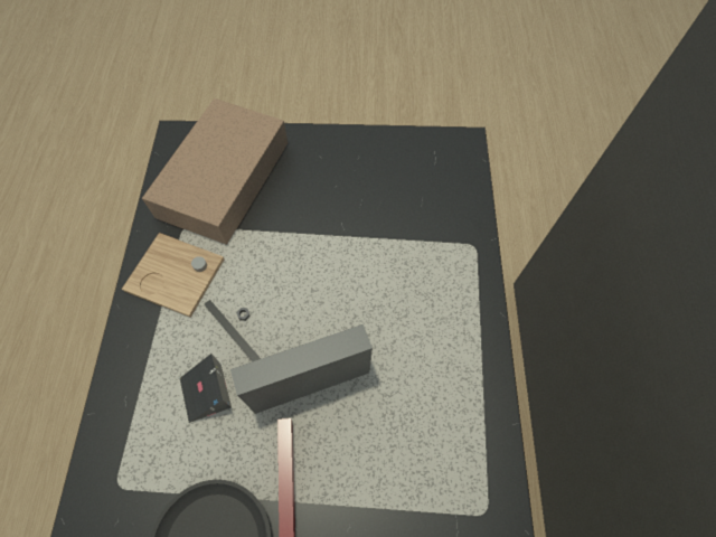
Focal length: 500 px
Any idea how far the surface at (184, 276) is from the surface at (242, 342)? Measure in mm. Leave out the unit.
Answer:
136
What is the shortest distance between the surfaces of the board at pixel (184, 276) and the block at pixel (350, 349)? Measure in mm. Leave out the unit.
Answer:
137
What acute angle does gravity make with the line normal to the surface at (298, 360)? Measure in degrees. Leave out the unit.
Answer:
0
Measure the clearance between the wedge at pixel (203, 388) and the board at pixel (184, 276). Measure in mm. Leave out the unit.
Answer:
79
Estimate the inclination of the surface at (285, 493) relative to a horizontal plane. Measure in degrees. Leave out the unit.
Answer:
1
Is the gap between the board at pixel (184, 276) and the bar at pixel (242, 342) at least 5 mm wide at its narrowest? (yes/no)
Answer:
Yes.
